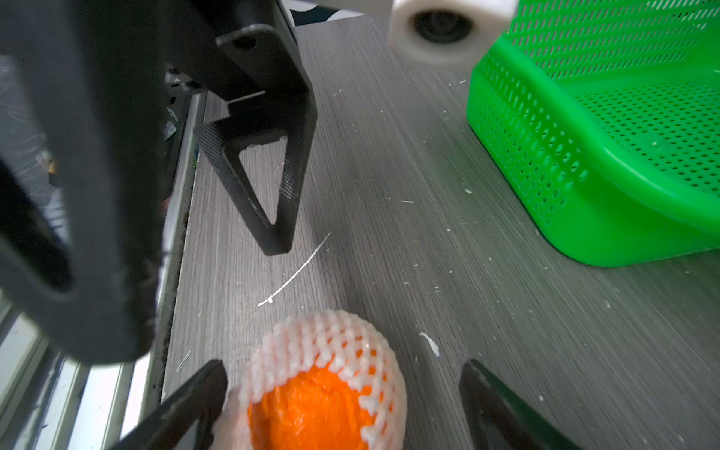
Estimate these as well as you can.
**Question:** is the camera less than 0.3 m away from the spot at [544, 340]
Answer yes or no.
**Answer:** yes

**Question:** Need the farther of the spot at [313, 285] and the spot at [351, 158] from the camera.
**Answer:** the spot at [351, 158]

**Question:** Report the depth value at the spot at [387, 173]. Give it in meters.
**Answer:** 0.250 m

